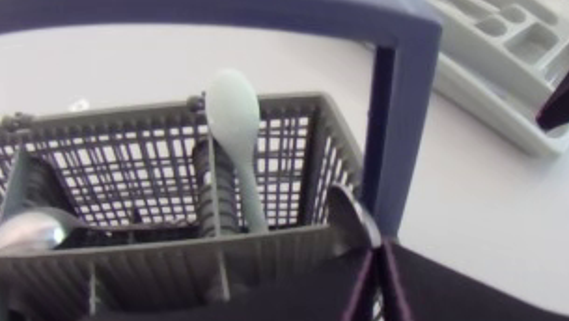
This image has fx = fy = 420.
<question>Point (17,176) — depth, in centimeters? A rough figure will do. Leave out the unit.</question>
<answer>17</answer>
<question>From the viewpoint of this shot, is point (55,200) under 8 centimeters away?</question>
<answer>No</answer>
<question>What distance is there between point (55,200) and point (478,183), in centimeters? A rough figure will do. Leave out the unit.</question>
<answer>30</answer>
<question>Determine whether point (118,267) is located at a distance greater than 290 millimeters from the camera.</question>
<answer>No</answer>
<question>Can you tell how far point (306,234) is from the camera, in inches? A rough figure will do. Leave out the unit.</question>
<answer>6</answer>
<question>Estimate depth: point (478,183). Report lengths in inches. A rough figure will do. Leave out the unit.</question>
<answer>13</answer>
